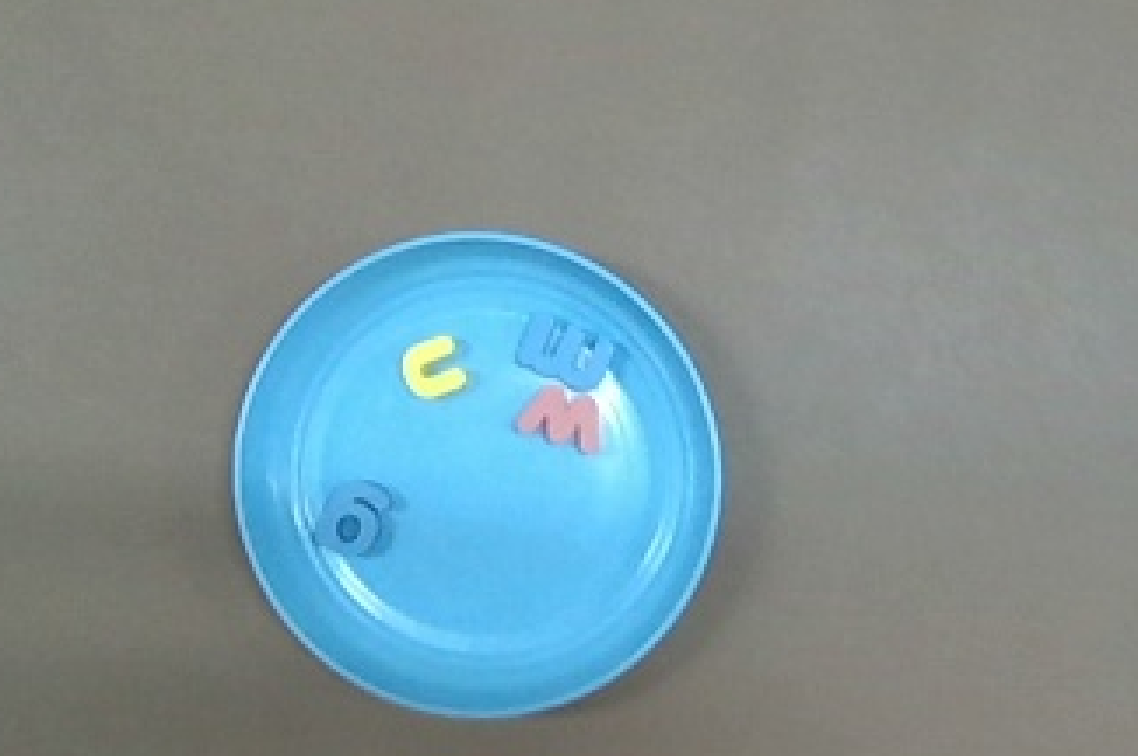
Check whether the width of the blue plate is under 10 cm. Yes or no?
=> No.
